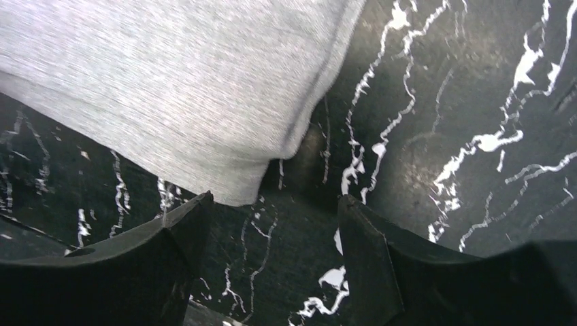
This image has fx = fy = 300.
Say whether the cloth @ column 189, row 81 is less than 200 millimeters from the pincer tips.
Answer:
yep
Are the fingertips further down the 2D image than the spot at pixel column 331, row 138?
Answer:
yep
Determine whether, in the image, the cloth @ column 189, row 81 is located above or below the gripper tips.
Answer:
above
